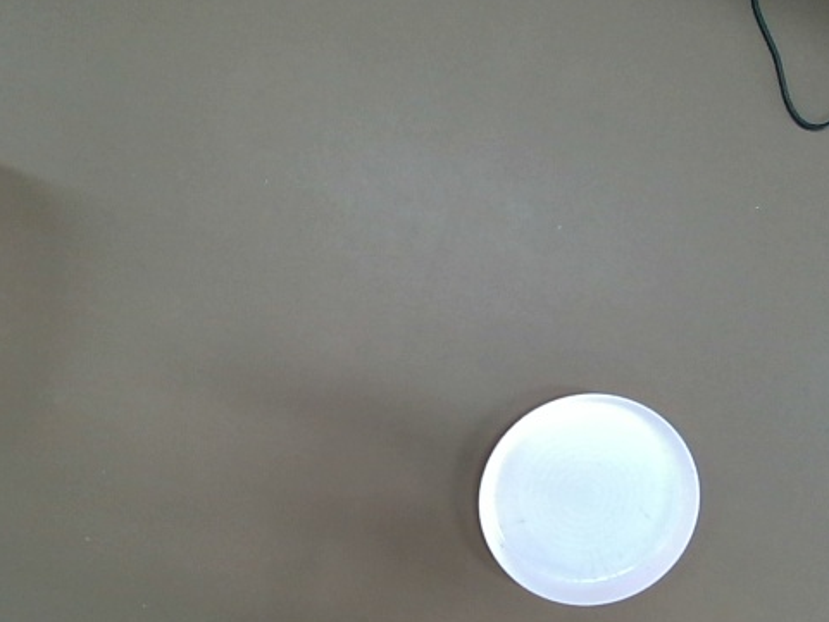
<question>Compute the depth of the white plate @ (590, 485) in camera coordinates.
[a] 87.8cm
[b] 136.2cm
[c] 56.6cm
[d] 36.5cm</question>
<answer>c</answer>
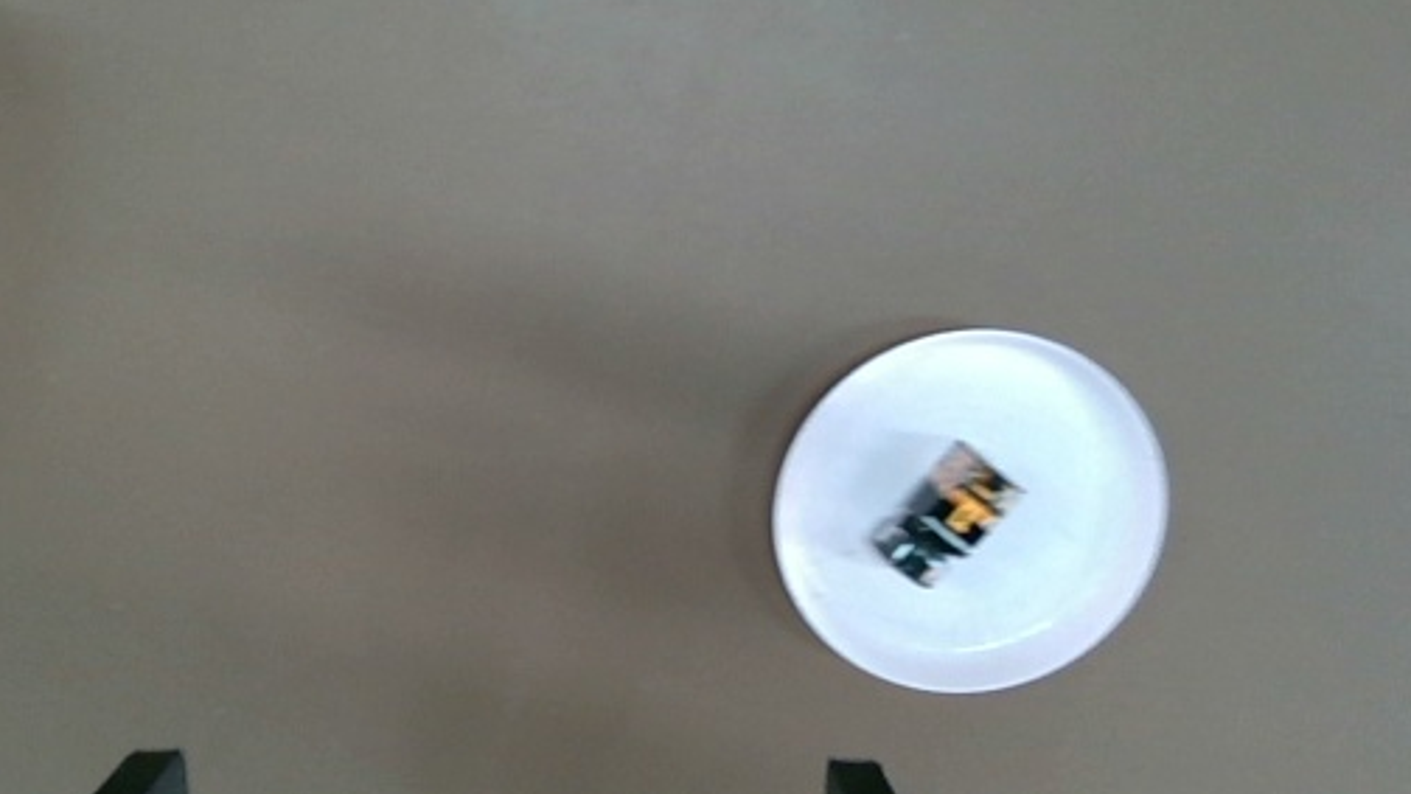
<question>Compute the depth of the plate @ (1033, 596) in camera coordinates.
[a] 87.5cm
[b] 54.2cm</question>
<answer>b</answer>
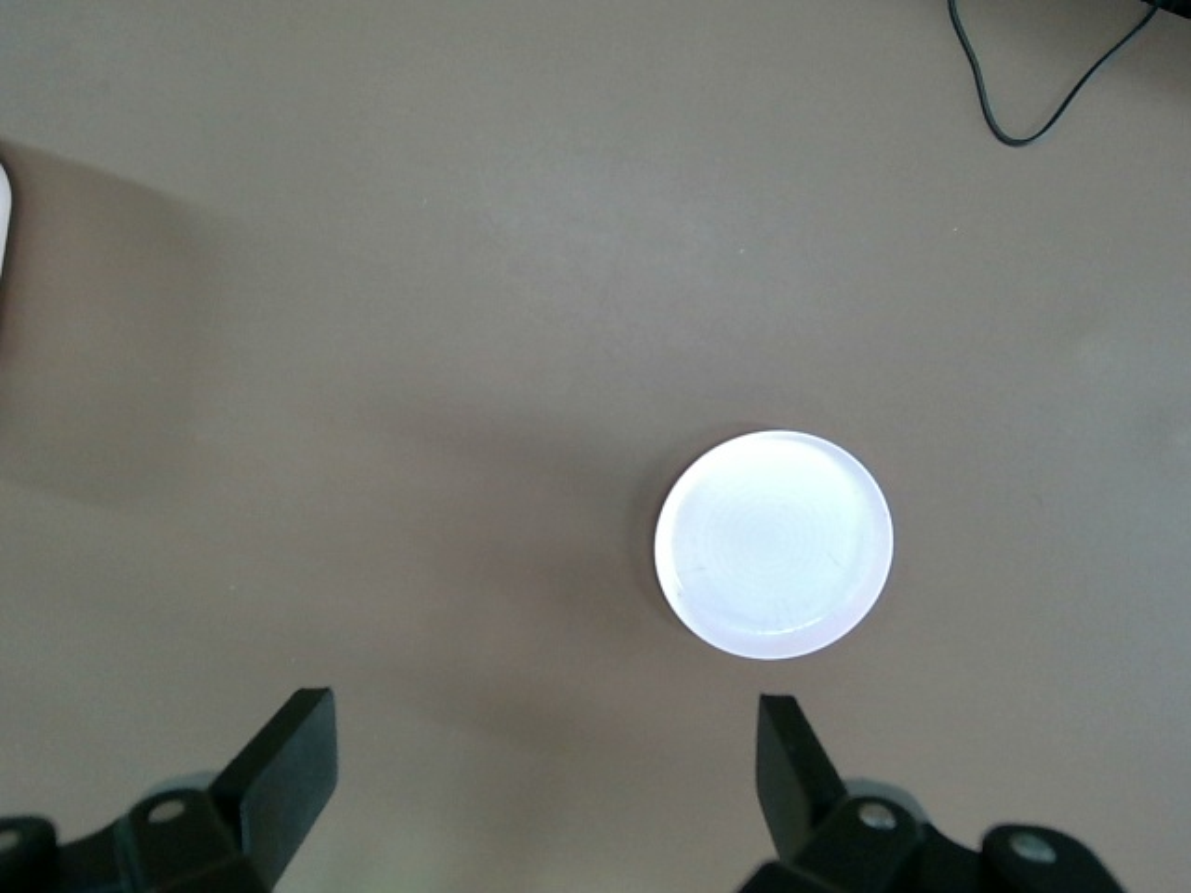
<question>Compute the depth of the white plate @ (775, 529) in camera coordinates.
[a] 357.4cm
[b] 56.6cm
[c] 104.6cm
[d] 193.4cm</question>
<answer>b</answer>
